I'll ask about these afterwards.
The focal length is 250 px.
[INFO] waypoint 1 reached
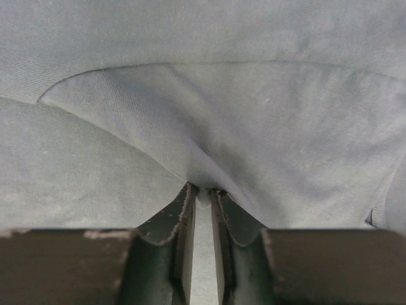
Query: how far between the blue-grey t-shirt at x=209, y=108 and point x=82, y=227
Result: Looks like 10.6 cm.
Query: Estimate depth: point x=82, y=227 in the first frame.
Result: I'd estimate 15.1 cm.
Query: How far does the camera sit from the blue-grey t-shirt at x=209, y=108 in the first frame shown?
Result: It's 13.7 cm away.
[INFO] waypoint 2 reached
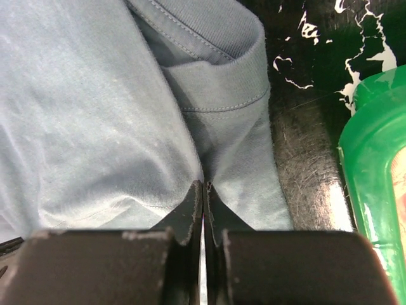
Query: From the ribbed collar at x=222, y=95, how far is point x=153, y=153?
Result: I get 5.7 cm.
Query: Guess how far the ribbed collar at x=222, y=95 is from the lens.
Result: The depth is 12.9 cm.
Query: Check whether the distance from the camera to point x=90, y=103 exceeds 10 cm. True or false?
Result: True.
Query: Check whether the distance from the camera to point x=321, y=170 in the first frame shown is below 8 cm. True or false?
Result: False.
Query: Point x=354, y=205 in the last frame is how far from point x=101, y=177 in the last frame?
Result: It comes to 15.2 cm.
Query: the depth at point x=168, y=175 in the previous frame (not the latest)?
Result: About 14.8 cm from the camera.
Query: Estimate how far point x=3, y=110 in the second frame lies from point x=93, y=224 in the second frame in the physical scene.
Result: Straight line: 10.0 cm.
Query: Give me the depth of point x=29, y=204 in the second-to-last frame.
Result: Roughly 14.2 cm.
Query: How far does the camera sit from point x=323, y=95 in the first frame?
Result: About 14.3 cm.
